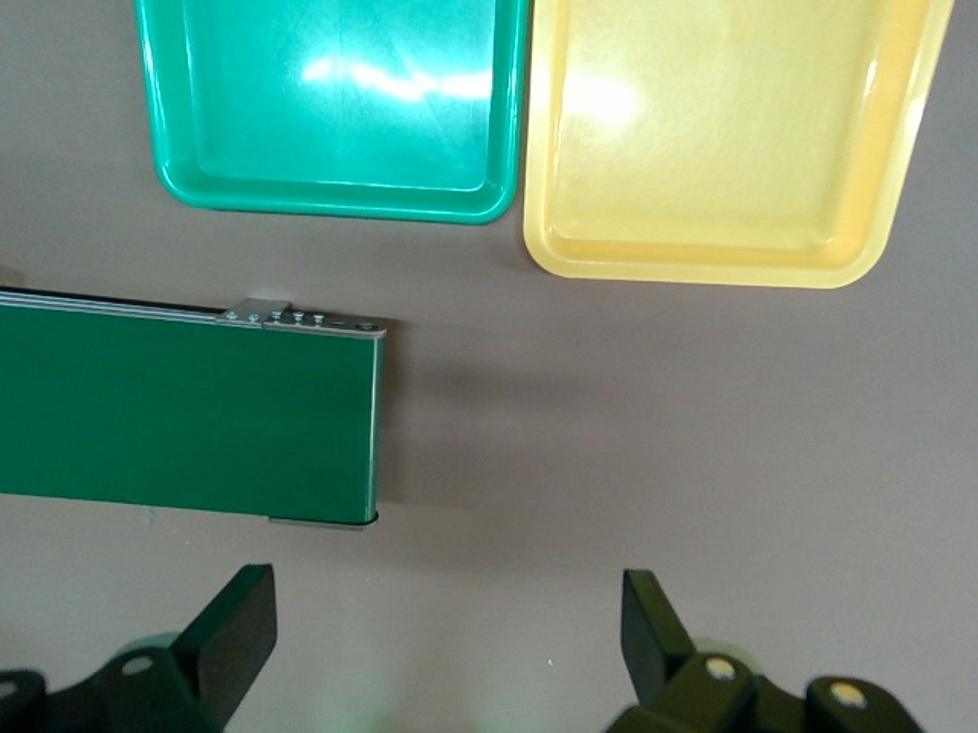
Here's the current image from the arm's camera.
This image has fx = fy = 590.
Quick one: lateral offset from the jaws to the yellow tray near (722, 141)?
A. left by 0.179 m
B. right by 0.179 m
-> B
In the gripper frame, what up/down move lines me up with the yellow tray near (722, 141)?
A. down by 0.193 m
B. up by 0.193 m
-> B
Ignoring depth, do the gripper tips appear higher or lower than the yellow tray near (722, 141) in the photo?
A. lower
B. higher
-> A
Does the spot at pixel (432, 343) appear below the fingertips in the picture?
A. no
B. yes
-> A
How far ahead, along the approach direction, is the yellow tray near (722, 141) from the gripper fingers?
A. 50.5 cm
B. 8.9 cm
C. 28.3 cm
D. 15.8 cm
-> C
